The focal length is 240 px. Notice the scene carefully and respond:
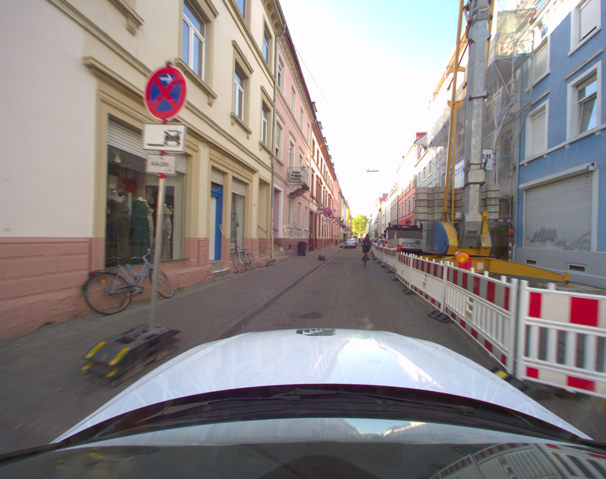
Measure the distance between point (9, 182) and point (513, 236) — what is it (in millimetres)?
16341

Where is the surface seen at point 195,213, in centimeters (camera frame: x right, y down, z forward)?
(-292, -69, 668)

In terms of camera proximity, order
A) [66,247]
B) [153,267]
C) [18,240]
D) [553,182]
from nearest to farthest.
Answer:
[18,240], [66,247], [153,267], [553,182]

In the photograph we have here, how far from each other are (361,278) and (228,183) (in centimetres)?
577

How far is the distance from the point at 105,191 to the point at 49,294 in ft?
5.92

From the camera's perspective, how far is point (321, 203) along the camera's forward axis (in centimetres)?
2757

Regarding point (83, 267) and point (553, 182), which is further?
point (553, 182)

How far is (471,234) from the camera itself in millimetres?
8278

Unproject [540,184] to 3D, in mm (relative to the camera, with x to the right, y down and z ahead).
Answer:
(10008, -2305, 9713)

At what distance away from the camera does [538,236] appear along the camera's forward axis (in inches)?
383

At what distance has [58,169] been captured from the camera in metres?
3.72

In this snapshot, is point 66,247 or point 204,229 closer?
point 66,247

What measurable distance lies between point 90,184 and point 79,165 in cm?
32

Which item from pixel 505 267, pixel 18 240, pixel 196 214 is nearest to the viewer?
pixel 18 240

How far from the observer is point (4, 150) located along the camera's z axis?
318 cm

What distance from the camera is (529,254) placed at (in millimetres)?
10246

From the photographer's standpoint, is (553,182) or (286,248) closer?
(553,182)

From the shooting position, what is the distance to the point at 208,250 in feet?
24.4

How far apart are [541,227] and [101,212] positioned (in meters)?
14.5

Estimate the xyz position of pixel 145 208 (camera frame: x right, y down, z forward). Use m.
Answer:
(-3.78, -0.74, 5.97)

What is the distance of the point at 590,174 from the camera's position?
24.7ft

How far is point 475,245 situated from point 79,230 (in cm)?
1080

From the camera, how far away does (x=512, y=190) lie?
1147 cm
